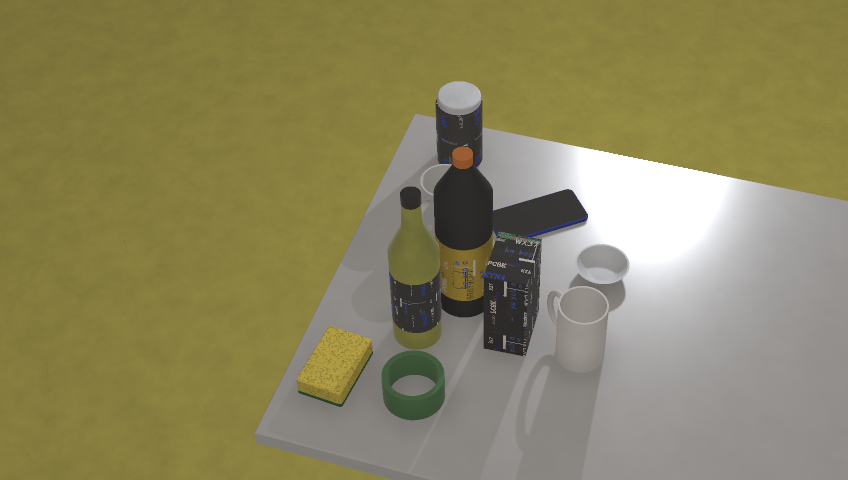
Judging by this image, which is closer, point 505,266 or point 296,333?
point 505,266

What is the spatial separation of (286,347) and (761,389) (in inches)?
55.79

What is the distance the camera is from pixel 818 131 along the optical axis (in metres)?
3.730

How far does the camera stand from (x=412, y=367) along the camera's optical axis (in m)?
2.157

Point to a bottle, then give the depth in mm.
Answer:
(414, 277), 2082 mm

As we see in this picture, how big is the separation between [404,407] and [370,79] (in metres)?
1.962

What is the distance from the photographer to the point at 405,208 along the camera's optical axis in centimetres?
201.3

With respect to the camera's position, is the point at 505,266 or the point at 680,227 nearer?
the point at 505,266

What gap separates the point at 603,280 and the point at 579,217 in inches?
5.50

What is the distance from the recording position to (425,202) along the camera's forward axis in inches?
90.42

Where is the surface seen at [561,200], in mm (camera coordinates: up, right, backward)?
(66, 231, -2403)

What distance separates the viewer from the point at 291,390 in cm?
215.7

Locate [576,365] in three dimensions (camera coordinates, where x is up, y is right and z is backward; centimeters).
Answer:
(-18.9, 22.9, -215.1)

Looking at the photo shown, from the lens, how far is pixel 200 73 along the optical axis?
13.013 feet

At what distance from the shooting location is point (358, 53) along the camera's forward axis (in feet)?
13.140

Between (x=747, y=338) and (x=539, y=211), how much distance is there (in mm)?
409

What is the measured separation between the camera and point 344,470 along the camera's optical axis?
10.014 ft

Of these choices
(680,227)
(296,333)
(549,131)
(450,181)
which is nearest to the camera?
(450,181)
